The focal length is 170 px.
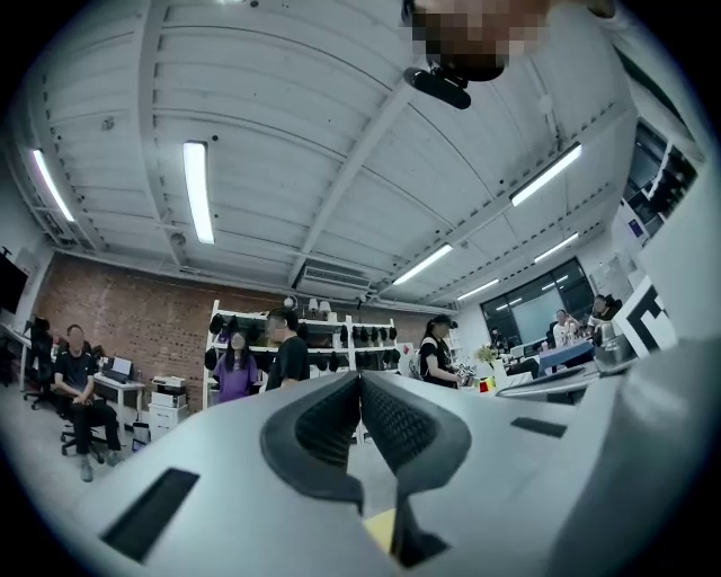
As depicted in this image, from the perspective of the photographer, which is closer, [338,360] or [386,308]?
[338,360]

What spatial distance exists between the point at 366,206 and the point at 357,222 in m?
0.280

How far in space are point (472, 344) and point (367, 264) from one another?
15.074ft

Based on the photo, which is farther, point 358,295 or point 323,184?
point 358,295

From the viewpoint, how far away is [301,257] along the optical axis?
97.57 inches

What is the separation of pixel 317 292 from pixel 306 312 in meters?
0.704

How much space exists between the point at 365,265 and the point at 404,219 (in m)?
1.230

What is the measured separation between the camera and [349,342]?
103.92 inches

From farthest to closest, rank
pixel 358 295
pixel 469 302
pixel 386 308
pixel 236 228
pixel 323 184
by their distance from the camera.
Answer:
1. pixel 469 302
2. pixel 386 308
3. pixel 358 295
4. pixel 236 228
5. pixel 323 184

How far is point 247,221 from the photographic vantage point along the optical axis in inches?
75.21

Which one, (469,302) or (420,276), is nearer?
(420,276)

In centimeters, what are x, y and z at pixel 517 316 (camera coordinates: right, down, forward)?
(500.6, 84.1, 423.2)

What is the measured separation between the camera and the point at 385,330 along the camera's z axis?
3.145 m

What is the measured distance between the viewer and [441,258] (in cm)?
324.7

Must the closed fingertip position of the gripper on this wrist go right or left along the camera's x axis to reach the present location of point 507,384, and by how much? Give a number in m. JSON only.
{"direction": "right", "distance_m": 0.943}

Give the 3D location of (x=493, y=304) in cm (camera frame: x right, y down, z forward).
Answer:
(448.6, 50.9, 482.4)

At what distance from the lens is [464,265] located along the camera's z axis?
3.598 m

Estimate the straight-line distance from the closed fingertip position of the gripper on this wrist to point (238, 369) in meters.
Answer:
1.983

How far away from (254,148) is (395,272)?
122.69 inches

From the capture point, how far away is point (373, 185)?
5.707ft

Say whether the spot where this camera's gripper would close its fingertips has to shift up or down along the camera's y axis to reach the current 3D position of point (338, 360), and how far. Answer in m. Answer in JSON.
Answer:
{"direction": "down", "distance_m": 0.982}

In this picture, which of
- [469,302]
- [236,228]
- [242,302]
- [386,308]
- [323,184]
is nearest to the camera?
[323,184]

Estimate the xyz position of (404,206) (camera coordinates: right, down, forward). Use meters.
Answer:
(0.593, -1.074, 2.048)

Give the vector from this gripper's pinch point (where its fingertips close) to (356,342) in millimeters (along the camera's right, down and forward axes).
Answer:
(-52, 833, 2697)

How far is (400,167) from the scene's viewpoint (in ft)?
5.109

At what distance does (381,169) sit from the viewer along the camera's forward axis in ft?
5.166

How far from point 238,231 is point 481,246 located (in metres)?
4.231
